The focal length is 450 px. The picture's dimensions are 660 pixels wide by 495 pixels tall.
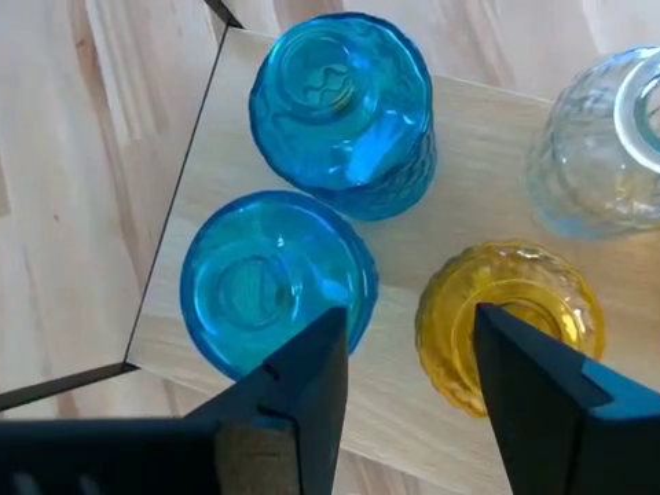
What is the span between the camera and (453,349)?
131 millimetres

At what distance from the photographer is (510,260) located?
132 millimetres

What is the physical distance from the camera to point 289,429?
0.056m

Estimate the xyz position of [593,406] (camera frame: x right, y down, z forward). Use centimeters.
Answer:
(3.6, 2.2, 5.7)

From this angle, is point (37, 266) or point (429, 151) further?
point (37, 266)

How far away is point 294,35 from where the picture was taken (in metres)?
0.136

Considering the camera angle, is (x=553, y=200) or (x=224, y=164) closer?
(x=553, y=200)

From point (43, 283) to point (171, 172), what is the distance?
123 millimetres

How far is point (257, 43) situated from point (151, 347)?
0.582 feet

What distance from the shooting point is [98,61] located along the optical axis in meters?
0.329

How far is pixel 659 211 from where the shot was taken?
126mm

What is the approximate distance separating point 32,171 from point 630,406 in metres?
0.386

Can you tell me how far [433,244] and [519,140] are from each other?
0.215 feet

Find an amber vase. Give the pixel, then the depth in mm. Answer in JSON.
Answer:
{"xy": [542, 278], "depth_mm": 125}

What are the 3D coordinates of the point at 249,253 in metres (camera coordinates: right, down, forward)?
(-0.025, 0.002, 0.144)

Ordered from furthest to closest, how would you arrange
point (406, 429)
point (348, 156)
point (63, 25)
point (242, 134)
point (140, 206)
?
1. point (63, 25)
2. point (140, 206)
3. point (242, 134)
4. point (406, 429)
5. point (348, 156)

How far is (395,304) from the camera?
224mm

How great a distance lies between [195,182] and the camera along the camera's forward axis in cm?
25.5

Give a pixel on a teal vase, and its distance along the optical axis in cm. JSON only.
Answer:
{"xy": [279, 282], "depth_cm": 14.1}
